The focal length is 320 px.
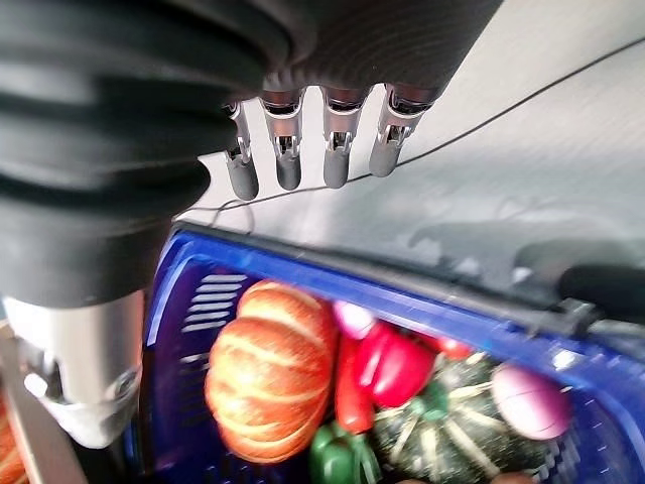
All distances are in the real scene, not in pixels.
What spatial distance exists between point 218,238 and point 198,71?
30.7 cm

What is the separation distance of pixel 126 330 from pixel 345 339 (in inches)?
13.46

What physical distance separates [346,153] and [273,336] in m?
0.24

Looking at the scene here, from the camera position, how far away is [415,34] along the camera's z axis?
7.2 centimetres

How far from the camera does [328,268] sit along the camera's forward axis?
266 mm

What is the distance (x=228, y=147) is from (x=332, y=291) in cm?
19.3

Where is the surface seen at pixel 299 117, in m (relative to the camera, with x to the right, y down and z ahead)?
(-0.003, -0.060, 0.138)

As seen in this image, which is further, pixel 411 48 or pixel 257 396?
pixel 257 396

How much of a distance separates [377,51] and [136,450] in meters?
0.44

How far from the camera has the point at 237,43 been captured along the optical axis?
5.2 cm

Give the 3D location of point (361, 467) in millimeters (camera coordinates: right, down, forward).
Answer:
(62, 239, 363)

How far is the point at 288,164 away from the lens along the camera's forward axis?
0.16 m

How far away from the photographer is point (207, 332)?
1.360 ft

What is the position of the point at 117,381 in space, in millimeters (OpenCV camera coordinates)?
(-45, 30, 76)

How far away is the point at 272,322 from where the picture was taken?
364 millimetres

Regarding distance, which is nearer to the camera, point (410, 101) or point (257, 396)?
point (410, 101)

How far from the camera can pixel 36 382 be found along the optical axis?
6.9cm

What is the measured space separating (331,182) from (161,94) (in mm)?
140

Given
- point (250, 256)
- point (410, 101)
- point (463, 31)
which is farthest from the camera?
point (250, 256)

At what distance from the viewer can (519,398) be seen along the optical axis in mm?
326

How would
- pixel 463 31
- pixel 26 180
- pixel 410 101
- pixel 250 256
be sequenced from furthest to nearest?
1. pixel 250 256
2. pixel 410 101
3. pixel 463 31
4. pixel 26 180

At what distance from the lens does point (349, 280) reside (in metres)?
0.25
